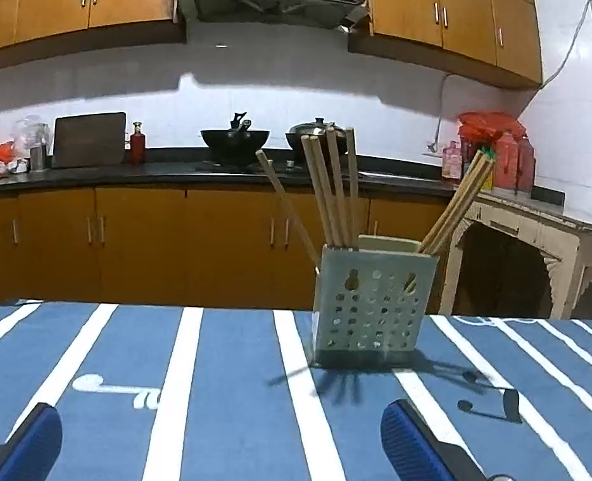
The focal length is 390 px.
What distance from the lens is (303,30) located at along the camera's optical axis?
1975 mm

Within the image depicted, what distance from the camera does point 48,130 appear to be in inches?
72.23

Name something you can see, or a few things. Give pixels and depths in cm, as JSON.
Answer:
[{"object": "chopstick holder", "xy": [373, 307], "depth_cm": 42.6}]

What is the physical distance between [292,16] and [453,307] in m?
1.68

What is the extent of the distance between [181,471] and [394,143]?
2.18 meters

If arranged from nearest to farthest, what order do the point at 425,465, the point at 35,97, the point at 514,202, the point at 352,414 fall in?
the point at 425,465 < the point at 352,414 < the point at 514,202 < the point at 35,97

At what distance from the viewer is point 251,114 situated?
6.665 feet

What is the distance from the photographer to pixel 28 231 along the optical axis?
1.42 meters

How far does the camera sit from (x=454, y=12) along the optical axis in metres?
1.70

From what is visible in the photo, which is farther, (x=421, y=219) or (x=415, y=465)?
(x=421, y=219)

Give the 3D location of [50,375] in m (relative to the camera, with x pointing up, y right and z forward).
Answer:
(-0.142, -0.263, 0.342)

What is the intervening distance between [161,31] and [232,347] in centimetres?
179.3

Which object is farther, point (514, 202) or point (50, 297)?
point (50, 297)

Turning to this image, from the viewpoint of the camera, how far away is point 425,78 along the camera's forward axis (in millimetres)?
2131

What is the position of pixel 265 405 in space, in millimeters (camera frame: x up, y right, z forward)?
(-160, -26, 355)

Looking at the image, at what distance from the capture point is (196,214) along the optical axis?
1.54 meters

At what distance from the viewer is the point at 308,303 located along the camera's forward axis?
171.2cm

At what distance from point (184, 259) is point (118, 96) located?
106.7 centimetres
